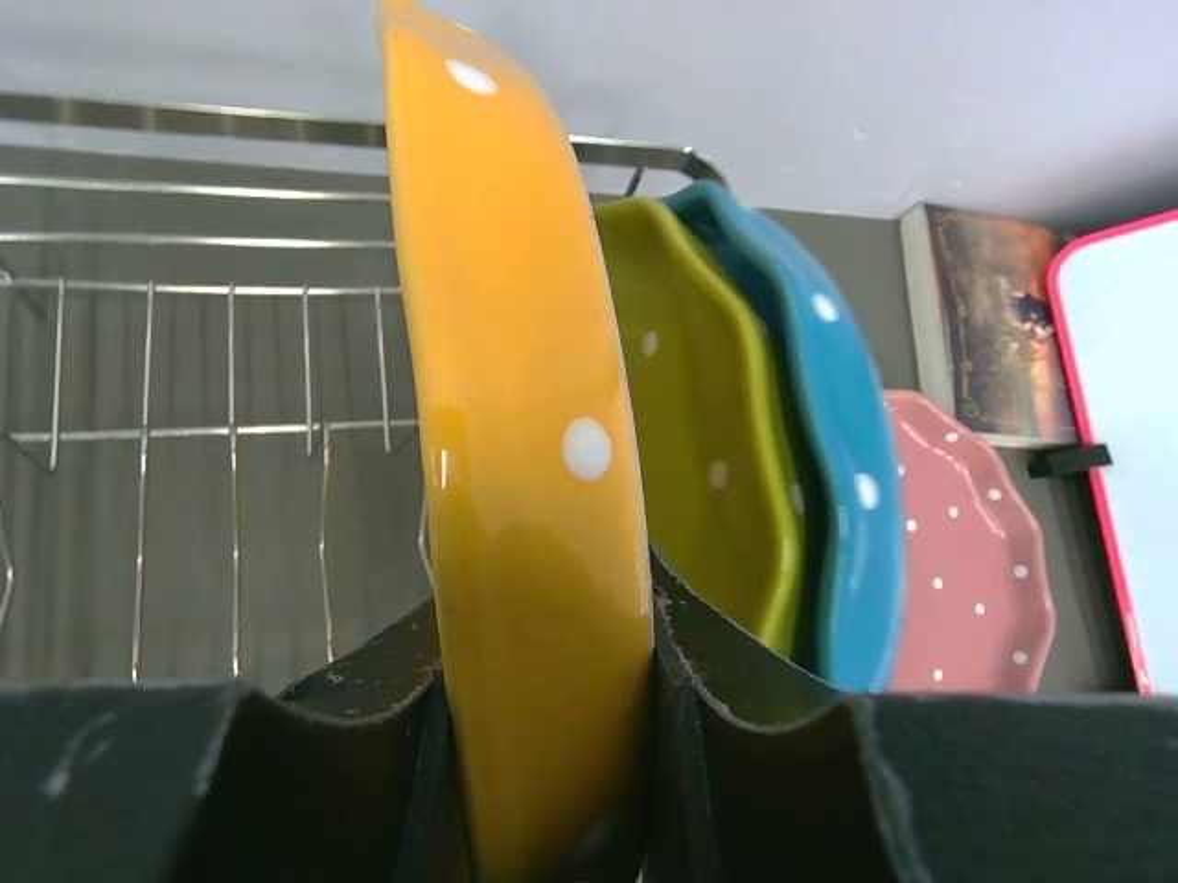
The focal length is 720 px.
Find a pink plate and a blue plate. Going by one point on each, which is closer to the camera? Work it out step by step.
Pink plate: pixel (980, 615), depth ≈ 38.5 cm
Blue plate: pixel (819, 344), depth ≈ 15.6 cm
Compare the depths: 15.6 < 38.5
Closer to the camera: blue plate
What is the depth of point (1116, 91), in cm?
35.4
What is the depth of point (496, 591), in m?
0.075
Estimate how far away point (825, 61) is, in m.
0.318
